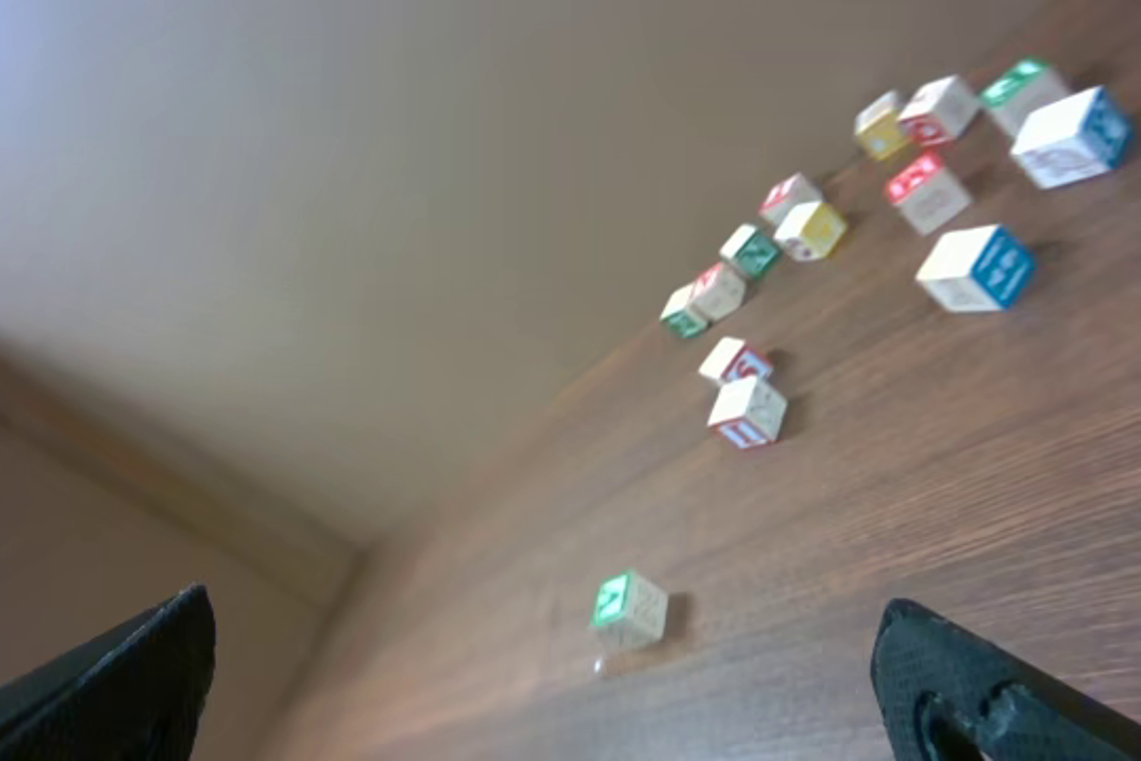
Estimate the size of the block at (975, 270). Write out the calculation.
Physical size ≈ 4.4 cm
Edges: (950, 309), (1004, 228)
Size in pixels = sqrt((1004 - 950)^2 + (309 - 228)^2) = 97 px
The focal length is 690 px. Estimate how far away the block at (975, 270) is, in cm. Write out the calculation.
Depth = focal length * physical size / size in pixels = 690 * 4.4 / 97 = 31.3 cm
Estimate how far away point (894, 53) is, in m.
0.498
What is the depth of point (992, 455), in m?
0.281
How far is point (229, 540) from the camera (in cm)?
103.7
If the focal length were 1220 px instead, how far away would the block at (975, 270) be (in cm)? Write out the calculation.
Depth = focal length * physical size / size in pixels = 1220 * 4.4 / 97 = 55.3 cm
